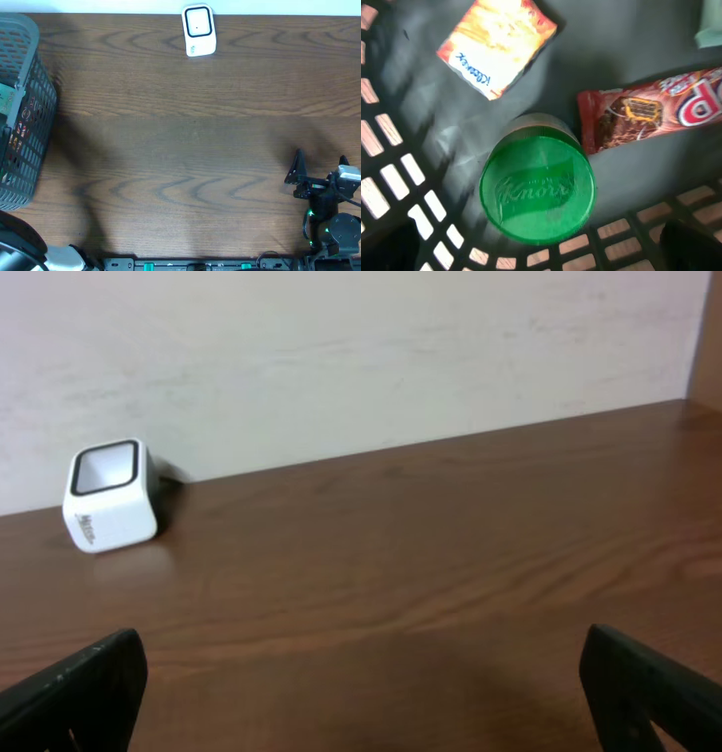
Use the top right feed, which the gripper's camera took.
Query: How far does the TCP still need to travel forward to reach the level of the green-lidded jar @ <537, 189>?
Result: 4.5 centimeters.
